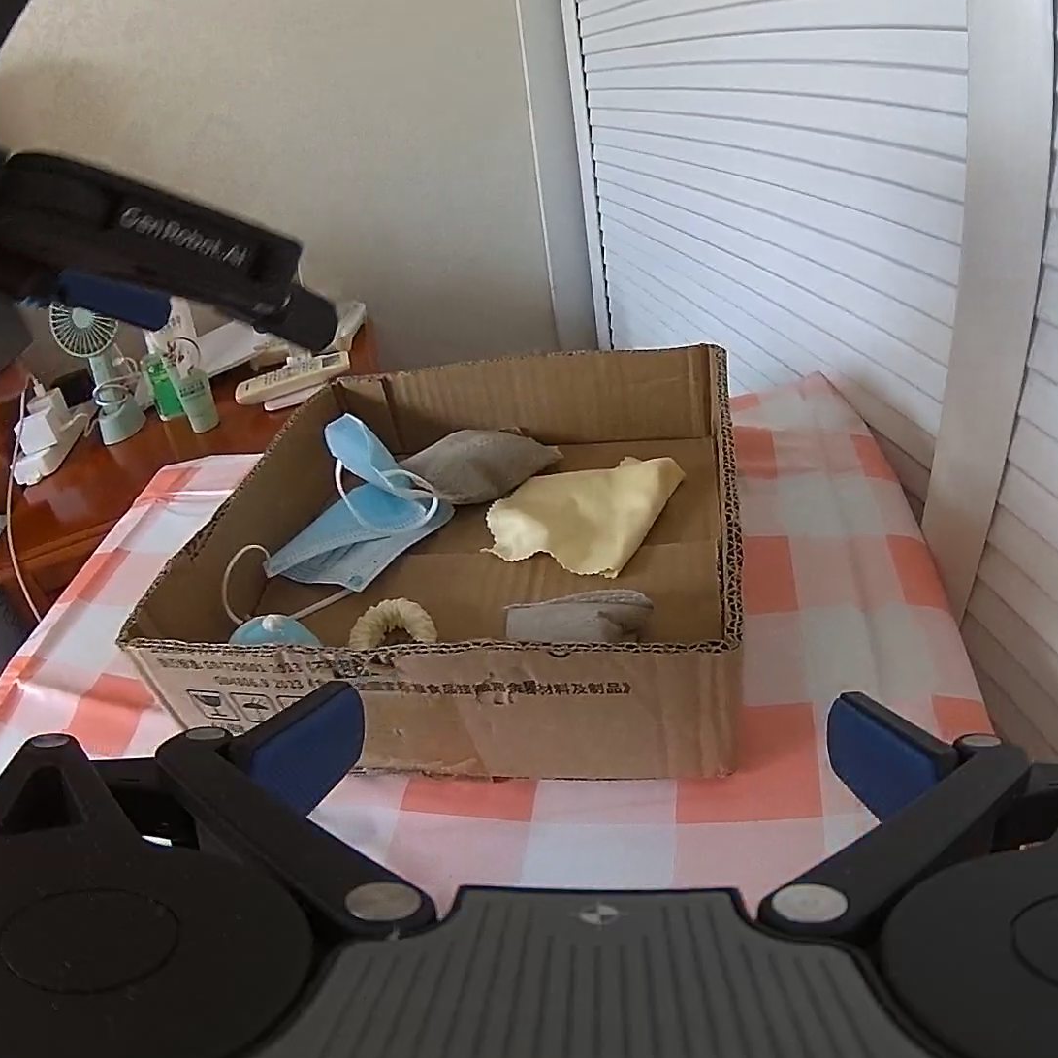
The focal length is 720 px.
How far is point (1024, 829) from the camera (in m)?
0.076
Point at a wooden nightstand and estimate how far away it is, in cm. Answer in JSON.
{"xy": [70, 510], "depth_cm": 63.3}
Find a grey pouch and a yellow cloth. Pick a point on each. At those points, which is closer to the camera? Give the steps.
Grey pouch: pixel (609, 615), depth ≈ 29.8 cm
Yellow cloth: pixel (593, 519), depth ≈ 37.9 cm
Depths: 29.8 < 37.9
Answer: grey pouch
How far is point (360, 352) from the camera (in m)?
0.849
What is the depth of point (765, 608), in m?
0.338
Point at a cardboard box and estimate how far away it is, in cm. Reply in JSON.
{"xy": [474, 702], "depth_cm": 24.4}
